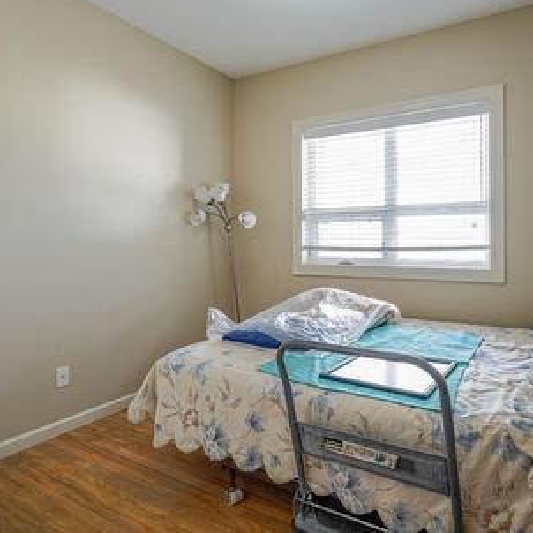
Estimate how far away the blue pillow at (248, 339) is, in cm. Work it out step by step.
Edge pixels: (224, 333), (280, 344)
Actual size ≈ 29.7 cm
Size in pixels = √((280 - 224)² + (344 - 333)²) = 57 px
Focal length ≈ 400 px
Depth = focal length × actual size / size in pixels = 400 × 29.7 / 57 = 208.4 cm
